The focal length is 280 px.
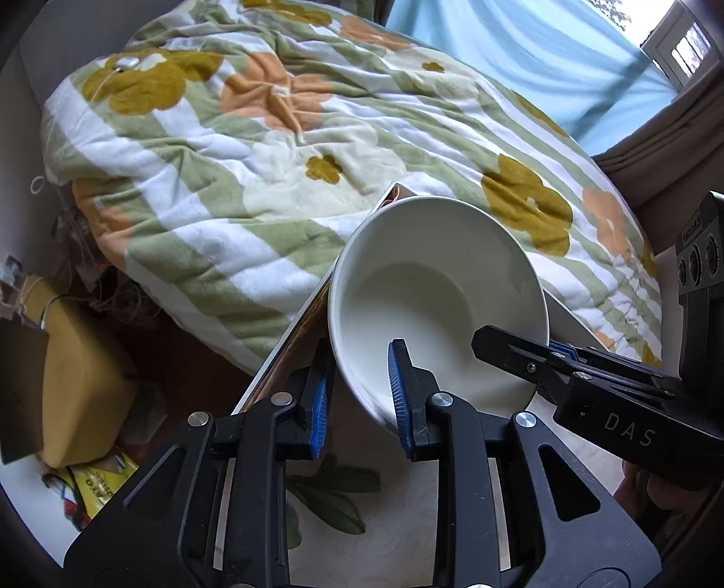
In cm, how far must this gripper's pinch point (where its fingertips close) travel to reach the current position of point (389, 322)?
1.9

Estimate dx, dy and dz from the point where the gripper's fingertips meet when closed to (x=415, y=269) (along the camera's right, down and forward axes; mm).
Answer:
(27, -40, 7)

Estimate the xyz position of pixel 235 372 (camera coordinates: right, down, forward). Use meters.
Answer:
(-0.389, 0.288, 0.765)

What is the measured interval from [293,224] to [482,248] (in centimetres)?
29.3

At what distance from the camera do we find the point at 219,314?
14.05 inches

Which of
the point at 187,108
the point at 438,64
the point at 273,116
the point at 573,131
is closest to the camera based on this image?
the point at 187,108

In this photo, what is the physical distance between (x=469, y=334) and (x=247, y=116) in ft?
1.69

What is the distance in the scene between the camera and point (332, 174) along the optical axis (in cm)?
41.8

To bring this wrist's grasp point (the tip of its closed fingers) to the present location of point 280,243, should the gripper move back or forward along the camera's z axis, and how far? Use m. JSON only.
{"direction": "forward", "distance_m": 0.231}

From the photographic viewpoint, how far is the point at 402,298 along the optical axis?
0.14 meters

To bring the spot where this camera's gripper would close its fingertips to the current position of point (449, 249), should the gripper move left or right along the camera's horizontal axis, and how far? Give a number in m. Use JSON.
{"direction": "right", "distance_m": 0.043}

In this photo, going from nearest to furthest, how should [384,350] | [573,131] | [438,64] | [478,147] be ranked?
1. [384,350]
2. [478,147]
3. [438,64]
4. [573,131]

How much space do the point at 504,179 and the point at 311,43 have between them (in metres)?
0.54

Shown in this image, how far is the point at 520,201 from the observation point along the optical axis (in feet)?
1.59

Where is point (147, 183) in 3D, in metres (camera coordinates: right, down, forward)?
(-0.338, -0.151, 0.324)

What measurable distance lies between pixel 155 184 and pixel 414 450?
0.48m

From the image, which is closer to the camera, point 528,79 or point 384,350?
point 384,350

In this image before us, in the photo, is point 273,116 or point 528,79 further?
point 528,79

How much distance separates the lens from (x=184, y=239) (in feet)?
1.10

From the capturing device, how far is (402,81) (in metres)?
0.53

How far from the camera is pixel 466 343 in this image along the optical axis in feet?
0.45

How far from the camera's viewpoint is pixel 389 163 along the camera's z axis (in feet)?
1.44

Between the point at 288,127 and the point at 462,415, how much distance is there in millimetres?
513

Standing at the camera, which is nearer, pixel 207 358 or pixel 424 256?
pixel 424 256

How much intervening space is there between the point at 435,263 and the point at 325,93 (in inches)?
20.90

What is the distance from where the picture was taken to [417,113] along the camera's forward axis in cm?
51.5

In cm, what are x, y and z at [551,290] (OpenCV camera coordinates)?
(33.2, 2.0, 40.8)
